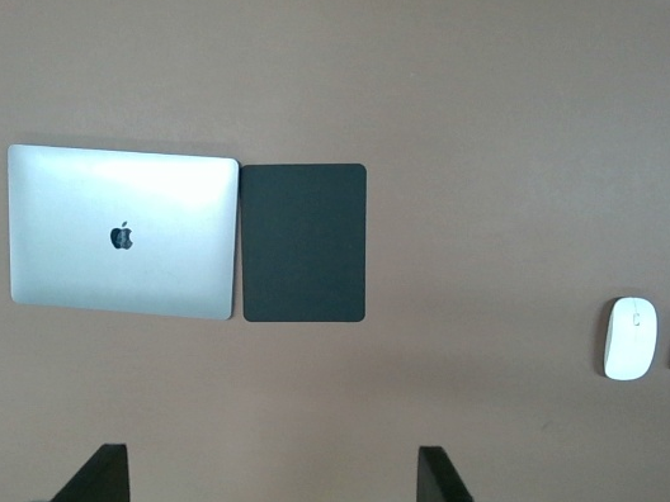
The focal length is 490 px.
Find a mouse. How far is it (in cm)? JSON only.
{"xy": [633, 317], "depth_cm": 63.4}
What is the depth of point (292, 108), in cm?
62.8
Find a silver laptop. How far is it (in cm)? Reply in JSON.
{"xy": [117, 230], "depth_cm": 65.0}
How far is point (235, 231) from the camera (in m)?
0.64
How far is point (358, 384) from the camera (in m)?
0.68
